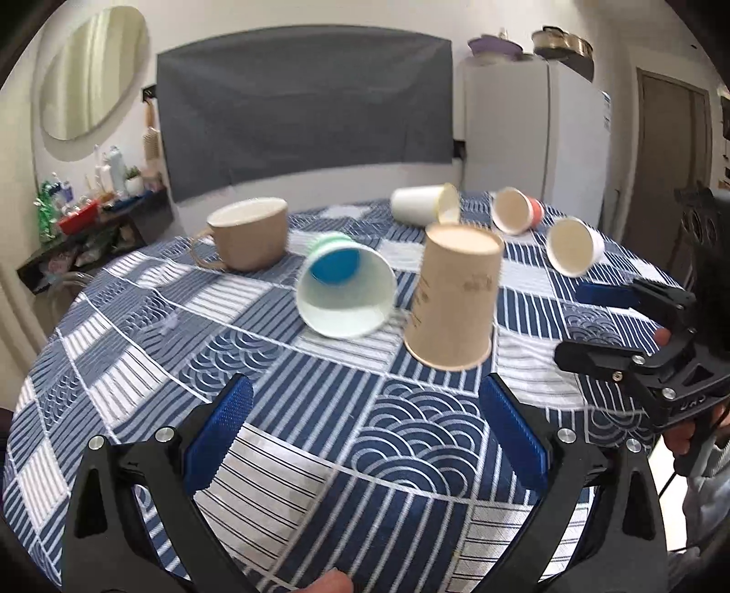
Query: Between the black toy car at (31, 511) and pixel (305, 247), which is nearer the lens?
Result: not visible
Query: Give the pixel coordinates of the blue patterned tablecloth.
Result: (283, 411)
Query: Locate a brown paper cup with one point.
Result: (454, 297)
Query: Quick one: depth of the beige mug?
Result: 27.7cm
